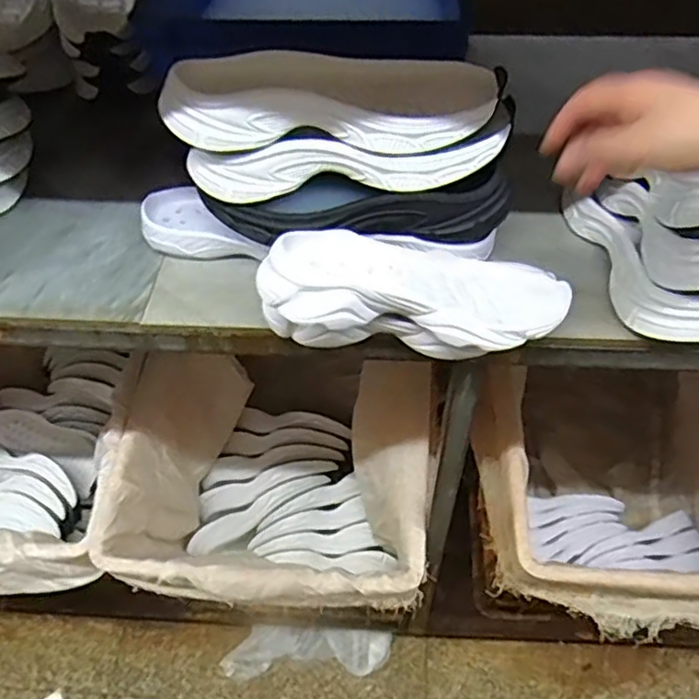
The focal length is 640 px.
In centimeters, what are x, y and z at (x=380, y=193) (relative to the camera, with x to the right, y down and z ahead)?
(2.8, -14.4, 59.4)

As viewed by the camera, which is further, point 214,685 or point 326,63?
point 214,685

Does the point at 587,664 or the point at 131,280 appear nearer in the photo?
the point at 131,280

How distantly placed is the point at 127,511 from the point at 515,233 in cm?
68.7

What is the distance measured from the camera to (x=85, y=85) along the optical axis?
0.839m

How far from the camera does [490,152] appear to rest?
56.4 centimetres

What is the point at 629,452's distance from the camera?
1343 mm

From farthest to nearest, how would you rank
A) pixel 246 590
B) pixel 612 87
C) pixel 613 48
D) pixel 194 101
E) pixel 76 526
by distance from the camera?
1. pixel 76 526
2. pixel 613 48
3. pixel 246 590
4. pixel 194 101
5. pixel 612 87

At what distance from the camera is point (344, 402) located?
4.497ft

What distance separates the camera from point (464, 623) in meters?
1.260

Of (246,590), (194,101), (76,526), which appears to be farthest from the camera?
(76,526)

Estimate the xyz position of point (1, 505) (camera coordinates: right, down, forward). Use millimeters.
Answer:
(-604, 270, 1119)

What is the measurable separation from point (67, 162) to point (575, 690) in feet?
4.181

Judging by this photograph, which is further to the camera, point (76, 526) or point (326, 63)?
point (76, 526)

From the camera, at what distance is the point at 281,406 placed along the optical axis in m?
1.358

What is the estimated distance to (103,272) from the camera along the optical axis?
65.5 cm

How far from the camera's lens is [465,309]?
557 mm

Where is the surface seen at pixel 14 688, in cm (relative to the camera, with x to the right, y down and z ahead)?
(-65.2, 65.9, 125.4)

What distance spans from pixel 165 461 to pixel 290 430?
308 mm

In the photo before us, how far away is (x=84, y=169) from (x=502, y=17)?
40.64 inches

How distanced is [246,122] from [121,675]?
45.45 inches

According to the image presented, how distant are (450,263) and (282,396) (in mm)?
818

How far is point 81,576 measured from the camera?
95.2 cm
